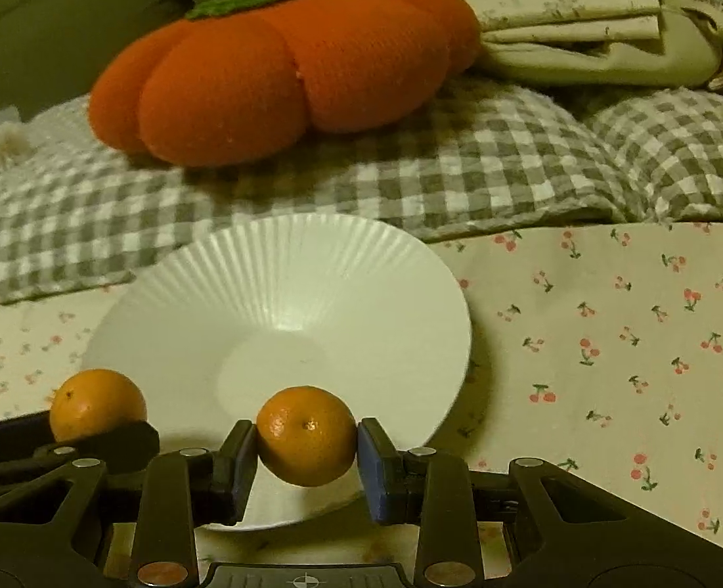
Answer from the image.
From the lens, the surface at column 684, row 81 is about 383mm away.
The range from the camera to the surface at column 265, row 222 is 323mm.
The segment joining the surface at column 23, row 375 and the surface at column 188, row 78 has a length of 255mm.
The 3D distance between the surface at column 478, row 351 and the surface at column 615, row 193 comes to 160mm.
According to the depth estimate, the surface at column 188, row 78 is 308mm from the camera.
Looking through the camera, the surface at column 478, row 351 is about 269mm away.
